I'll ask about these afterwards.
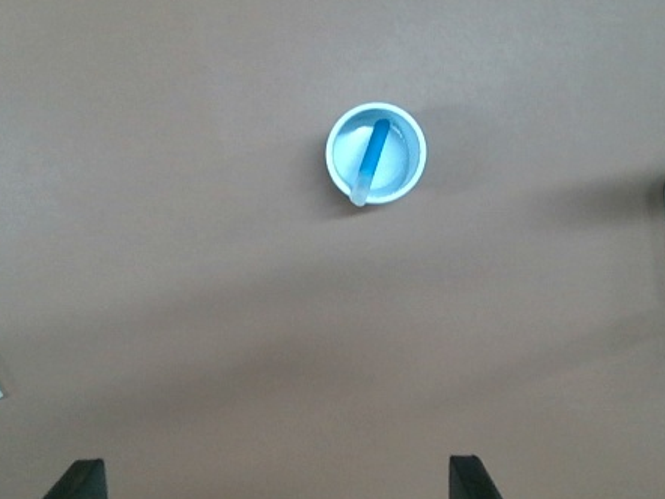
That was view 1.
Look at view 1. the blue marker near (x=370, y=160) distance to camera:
57.5 centimeters
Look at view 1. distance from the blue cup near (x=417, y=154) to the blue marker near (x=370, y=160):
5.2 centimeters
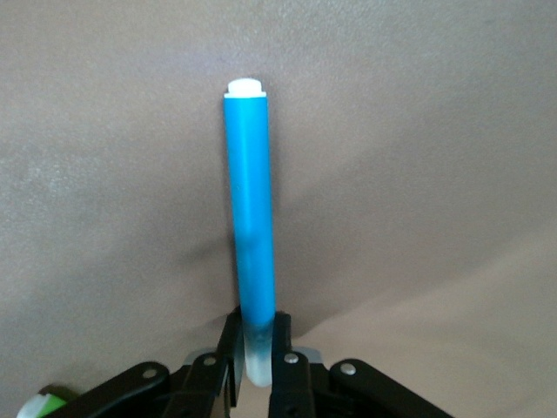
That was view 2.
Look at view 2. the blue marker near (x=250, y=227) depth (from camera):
12.9 centimeters
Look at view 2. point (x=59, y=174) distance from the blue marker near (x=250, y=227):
7.5 centimeters
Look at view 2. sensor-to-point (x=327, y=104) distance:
13.1 centimeters
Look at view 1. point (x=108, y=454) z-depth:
68.0 centimeters
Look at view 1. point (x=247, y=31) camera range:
60.7 centimeters
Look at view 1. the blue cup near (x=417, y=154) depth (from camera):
54.3 centimeters
